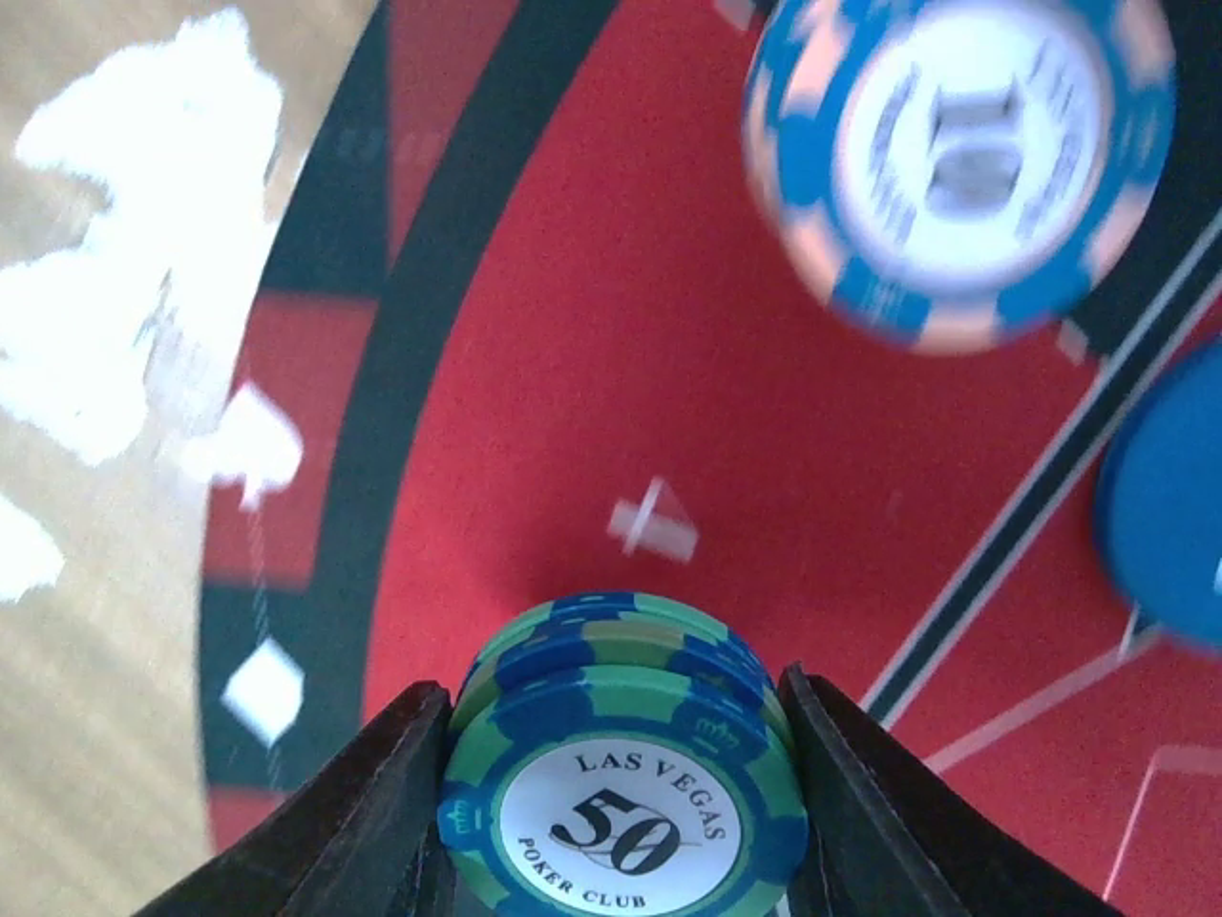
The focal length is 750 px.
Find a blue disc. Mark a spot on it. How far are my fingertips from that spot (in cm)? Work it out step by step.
Where the fingertips would meet: at (617, 718), depth ≈ 9.6 cm
Blue disc: at (930, 182), depth ≈ 7.8 cm
Ahead = object depth − fingertip depth = 7.8 − 9.6 = -1.8 cm
Right of the fingertips ≈ 3.3 cm
Down from the fingertips ≈ -6.2 cm
Straight-line distance = √(ahead² + right² + down²) = √((-1.8)² + 3.3² + (-6.2)²) = 7.3 cm
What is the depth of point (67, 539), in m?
0.116
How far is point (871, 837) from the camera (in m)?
0.064
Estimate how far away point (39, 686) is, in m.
0.125
